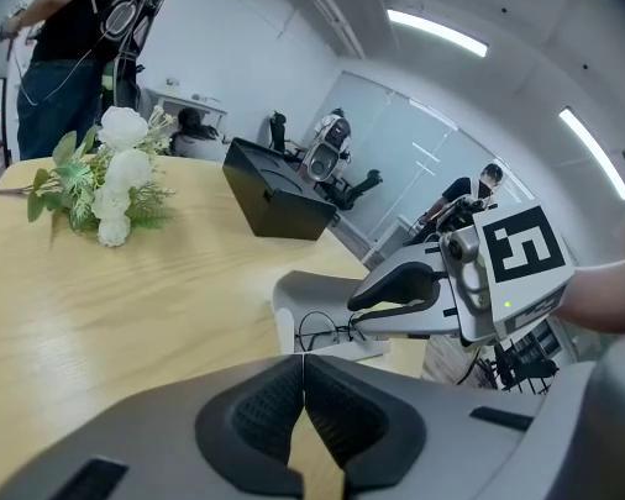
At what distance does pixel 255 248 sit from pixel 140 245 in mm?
148

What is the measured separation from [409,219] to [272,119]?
2971 millimetres

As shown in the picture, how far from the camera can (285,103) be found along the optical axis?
2.961 m

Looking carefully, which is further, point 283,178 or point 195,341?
point 283,178

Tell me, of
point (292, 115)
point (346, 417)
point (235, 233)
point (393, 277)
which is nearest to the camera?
point (346, 417)

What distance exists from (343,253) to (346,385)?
0.359 m

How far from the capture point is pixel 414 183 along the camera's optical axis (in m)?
2.937

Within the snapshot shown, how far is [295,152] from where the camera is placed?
3.606m

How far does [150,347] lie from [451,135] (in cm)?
400.8

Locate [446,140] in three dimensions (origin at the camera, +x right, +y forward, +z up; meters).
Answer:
(2.251, 2.574, 1.877)

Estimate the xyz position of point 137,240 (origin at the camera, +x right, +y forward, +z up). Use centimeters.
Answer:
(-19.7, 16.5, 1.5)

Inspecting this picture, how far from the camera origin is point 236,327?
164 millimetres

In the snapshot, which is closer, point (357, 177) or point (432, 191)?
point (432, 191)

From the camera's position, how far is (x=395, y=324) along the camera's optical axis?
0.164m

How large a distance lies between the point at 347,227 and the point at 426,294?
3388 mm

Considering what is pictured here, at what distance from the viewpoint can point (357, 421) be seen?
0.056 metres

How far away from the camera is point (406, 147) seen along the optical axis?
2.875m

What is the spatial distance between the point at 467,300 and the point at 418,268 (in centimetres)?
5.9

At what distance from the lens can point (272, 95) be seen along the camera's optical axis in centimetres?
271.0

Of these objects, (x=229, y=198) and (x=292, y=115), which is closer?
(x=229, y=198)

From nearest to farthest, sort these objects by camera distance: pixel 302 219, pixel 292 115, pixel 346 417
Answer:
pixel 346 417 < pixel 302 219 < pixel 292 115

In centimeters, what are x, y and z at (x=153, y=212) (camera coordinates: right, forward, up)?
(-19.4, 18.6, 4.9)

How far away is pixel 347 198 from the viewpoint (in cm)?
291.9
